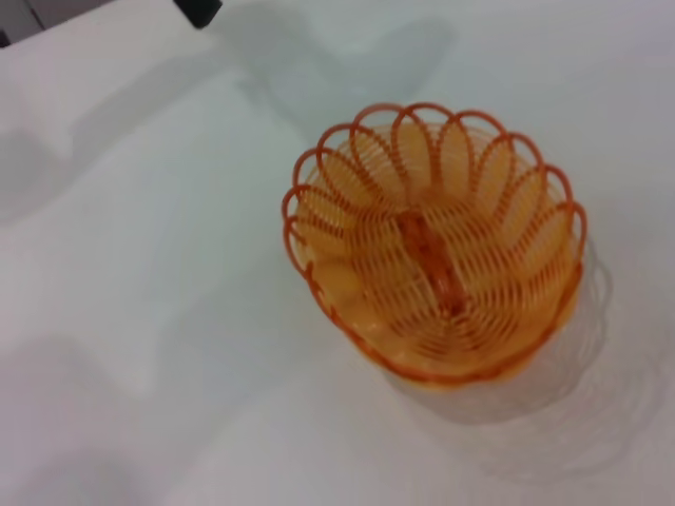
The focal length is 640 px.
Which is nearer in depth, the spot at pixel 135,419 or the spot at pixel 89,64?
spot at pixel 135,419
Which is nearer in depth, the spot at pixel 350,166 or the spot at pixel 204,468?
spot at pixel 204,468
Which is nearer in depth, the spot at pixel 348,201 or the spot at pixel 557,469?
spot at pixel 557,469
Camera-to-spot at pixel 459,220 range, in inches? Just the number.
14.2
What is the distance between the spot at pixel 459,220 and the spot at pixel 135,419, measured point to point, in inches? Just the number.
8.1
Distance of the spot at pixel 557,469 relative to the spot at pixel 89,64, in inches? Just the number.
21.3
